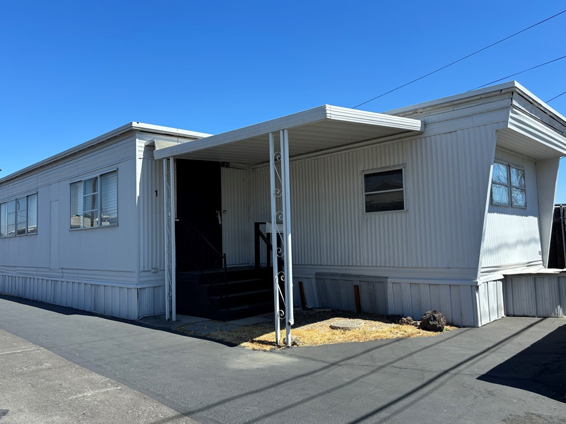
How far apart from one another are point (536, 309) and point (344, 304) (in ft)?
11.1

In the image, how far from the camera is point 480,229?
7.38 metres

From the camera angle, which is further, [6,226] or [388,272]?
[6,226]

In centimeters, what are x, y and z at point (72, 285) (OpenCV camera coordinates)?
(-539, 188, 1180)

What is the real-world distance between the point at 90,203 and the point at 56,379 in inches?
260

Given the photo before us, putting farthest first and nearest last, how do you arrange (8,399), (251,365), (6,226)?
(6,226), (251,365), (8,399)

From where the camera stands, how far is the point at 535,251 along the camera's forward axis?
386 inches

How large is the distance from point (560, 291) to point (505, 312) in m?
0.97

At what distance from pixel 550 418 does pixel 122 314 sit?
8.24 metres

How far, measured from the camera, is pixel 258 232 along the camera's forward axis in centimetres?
1021

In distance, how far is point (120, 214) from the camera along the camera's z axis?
10.0 meters

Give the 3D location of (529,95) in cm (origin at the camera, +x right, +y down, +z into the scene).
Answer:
(398, -188, 752)

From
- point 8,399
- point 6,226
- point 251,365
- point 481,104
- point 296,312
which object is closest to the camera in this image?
point 8,399

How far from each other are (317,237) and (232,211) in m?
2.52

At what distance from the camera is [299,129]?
24.1ft

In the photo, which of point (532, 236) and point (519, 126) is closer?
point (519, 126)

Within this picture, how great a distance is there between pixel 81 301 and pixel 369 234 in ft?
24.0

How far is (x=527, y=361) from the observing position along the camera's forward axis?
18.2ft

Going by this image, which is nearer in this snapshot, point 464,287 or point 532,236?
point 464,287

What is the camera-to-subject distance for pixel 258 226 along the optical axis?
34.6 feet

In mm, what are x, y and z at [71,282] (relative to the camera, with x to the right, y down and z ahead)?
(-5434, 1808, 11837)

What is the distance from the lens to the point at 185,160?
1051 cm

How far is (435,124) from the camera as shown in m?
7.94
